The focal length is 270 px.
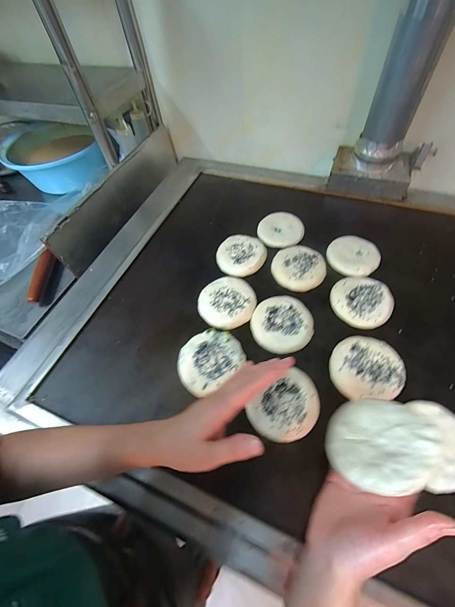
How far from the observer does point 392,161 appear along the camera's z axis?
0.676m

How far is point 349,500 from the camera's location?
281 mm

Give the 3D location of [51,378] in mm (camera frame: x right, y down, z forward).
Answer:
(-341, 146, 516)

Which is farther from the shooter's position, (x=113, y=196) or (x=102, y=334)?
(x=113, y=196)

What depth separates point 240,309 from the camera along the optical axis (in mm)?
543

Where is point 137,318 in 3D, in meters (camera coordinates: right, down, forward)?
(-0.197, 0.034, 0.583)

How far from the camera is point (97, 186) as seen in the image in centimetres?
75.3

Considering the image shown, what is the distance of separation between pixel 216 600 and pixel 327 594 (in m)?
1.297

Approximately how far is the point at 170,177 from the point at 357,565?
94.7 cm

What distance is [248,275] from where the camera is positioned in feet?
2.037

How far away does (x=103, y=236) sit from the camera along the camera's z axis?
2.475 feet

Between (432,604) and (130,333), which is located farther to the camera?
(130,333)

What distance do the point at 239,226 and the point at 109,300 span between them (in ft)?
1.194

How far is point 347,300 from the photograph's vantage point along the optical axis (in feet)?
1.768

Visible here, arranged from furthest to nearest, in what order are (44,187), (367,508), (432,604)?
1. (44,187)
2. (432,604)
3. (367,508)

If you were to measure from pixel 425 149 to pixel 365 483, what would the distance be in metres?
0.800

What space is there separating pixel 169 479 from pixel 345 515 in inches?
10.00

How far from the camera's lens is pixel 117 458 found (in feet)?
0.950

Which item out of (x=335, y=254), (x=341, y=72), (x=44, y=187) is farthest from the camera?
(x=44, y=187)

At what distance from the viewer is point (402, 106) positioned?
596mm

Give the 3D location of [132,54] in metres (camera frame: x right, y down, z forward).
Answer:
(-0.275, -0.723, 0.775)

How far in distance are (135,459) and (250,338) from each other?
29.5 centimetres
